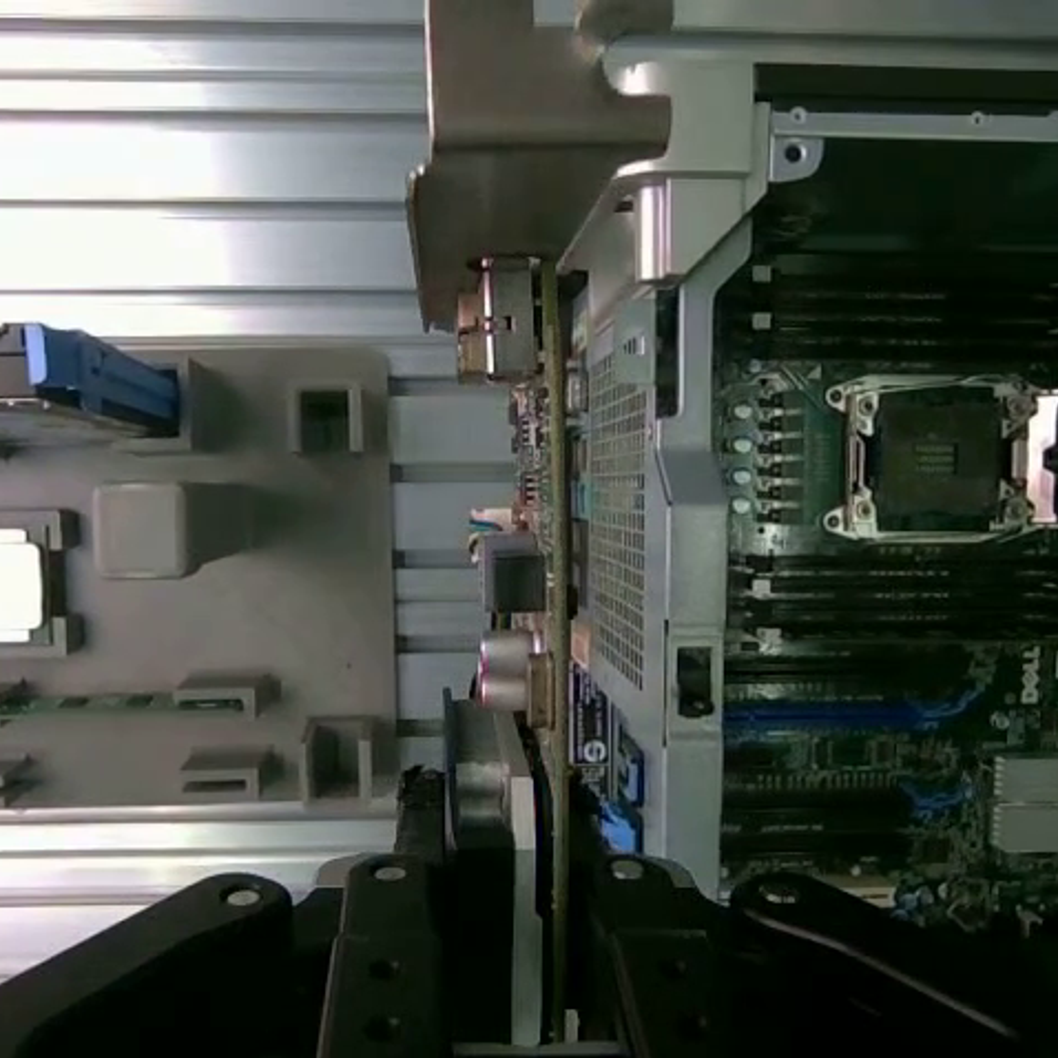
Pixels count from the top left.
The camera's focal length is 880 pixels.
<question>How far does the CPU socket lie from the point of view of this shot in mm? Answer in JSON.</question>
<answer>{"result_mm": 389}</answer>
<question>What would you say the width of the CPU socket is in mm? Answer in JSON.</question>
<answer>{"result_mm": 80}</answer>
